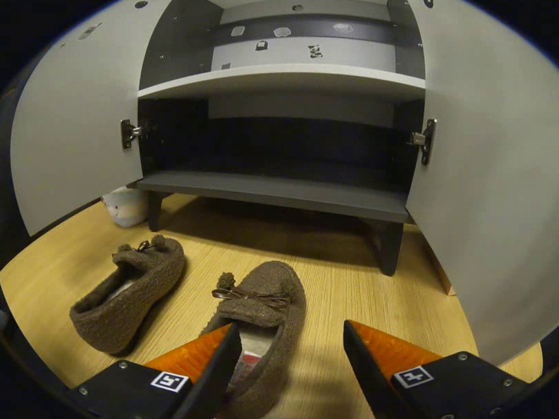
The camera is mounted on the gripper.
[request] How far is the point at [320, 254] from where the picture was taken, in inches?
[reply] 13.8
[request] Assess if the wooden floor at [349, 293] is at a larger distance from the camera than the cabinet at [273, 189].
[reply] no
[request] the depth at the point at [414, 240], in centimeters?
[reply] 38.2
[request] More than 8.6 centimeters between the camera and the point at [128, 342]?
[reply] yes
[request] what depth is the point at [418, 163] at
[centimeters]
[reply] 21.1
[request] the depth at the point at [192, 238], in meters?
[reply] 0.387
